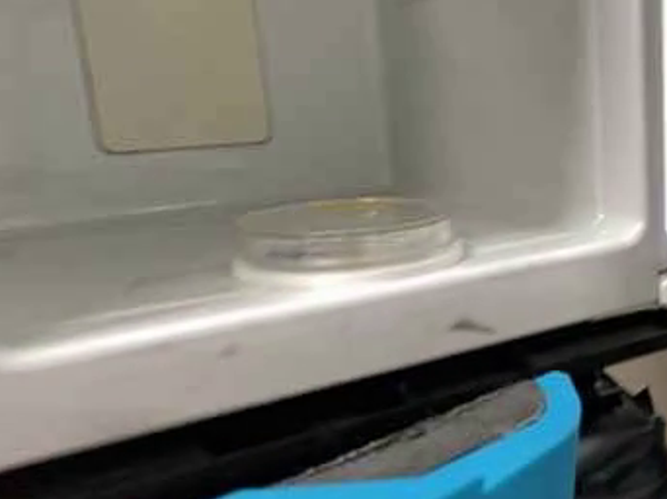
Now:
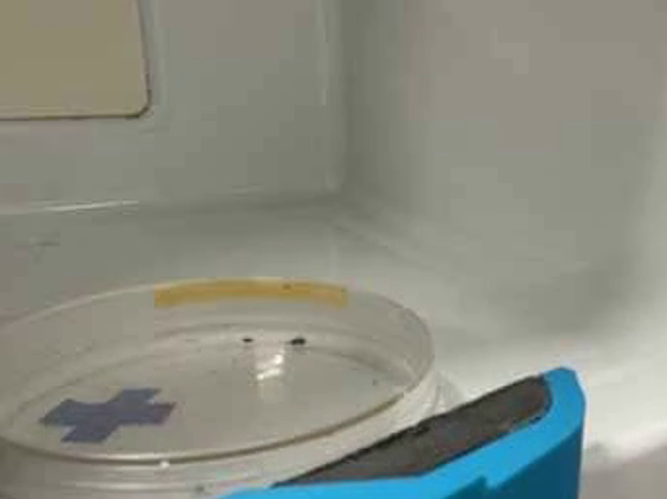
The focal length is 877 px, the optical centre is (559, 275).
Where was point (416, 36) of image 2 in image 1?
[434, 74]
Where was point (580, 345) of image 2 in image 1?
[542, 231]
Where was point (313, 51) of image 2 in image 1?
[368, 94]
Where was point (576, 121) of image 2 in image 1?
[531, 108]
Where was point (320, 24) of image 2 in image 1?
[372, 76]
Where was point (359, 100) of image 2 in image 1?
[401, 122]
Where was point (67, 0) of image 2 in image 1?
[220, 72]
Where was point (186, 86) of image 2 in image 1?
[291, 121]
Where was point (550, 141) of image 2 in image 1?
[518, 123]
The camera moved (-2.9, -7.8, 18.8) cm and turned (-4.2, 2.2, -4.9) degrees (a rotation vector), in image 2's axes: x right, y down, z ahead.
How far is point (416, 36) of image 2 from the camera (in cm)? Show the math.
Match in image 1: (434, 74)
Lens distortion: small
Corrected for the turn = (434, 74) rotated by (4.2, -2.2, 4.9) degrees = (417, -8)
Parallax in y = -8 − 36 = -44 px
Pixels from centre = -8 − 275 = -283 px
Depth = (focal length × move down − pixels from centre × move ahead) / parallax = (877 × (-7.8) − (-283) × 18.8) / (-44) = (-6840.6 − (-5320.4)) / (-44) = -1520.2 / (-44) = 34.6 cm
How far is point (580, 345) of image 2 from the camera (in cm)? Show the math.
Match in image 1: (542, 231)
Lens distortion: small
Corrected for the turn = (542, 231) rotated by (4.2, -2.2, 4.9) degrees = (515, 163)
Parallax in y = 163 − 345 = -182 px
Pixels from centre = 163 − 275 = -112 px
Depth = (focal length × move down − pixels from centre × move ahead) / parallax = (877 × (-7.8) − (-112) × 18.8) / (-182) = (-6840.6 − (-2105.6)) / (-182) = -4735 / (-182) = 26.0 cm
